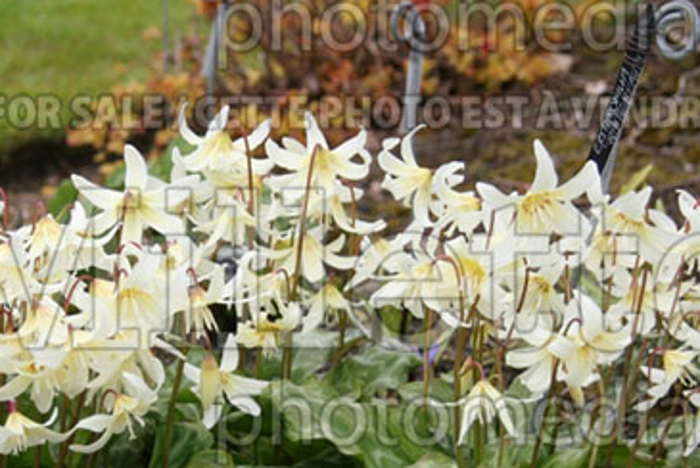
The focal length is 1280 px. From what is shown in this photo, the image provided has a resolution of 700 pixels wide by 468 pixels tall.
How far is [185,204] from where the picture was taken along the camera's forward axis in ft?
7.63

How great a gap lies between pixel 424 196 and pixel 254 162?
311 mm

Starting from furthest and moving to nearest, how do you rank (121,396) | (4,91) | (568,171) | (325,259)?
(4,91)
(568,171)
(325,259)
(121,396)

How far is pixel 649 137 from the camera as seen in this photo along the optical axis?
530cm

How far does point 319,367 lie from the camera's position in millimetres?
2842

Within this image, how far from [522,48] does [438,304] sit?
3906mm

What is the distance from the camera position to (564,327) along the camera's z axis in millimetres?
2204

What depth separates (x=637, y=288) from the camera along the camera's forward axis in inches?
86.1

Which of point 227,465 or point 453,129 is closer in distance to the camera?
point 227,465

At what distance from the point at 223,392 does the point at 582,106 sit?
3736 mm

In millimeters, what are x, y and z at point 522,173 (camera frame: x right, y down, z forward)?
(640, -222, 4983)

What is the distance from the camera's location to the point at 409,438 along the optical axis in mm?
2552

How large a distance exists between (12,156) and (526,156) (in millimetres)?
2242

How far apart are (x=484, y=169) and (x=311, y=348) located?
2.34 m

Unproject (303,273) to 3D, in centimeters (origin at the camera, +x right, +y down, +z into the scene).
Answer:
(-9, 7, 241)

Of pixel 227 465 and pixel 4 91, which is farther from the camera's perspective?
pixel 4 91

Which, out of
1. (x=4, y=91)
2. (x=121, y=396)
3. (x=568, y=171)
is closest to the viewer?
(x=121, y=396)

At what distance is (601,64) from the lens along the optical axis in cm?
609

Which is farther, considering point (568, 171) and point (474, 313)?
point (568, 171)

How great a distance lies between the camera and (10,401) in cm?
204

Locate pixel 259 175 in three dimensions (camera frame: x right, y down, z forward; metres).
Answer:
(-0.16, -0.11, 2.35)

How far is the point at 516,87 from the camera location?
19.2ft

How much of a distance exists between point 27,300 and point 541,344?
2.77ft
